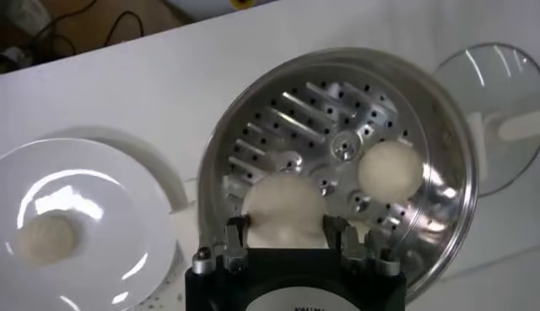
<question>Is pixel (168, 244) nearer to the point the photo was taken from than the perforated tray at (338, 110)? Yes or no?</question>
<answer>No</answer>
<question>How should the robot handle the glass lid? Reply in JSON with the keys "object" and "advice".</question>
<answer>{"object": "glass lid", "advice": "Hold it by its handle, lift it gently and set it down flat so the glass doesn't knock against anything."}</answer>
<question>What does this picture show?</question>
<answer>A black gripper is over a metal steamer holding pale, round bun-like items, with a white plate on one side and a clear lid on the other.</answer>
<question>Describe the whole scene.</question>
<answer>A metal steamer with a perforated bottom sits on a white table, with round, pale bun-like items in it and a black gripper reaching over it. On the left is a shiny white plate holding another round, pale item. A clear lid lies on the right, and some dark cables can be seen beyond the table at the top left.</answer>
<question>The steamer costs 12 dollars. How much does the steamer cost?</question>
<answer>The steamer costs 12 dollars.</answer>
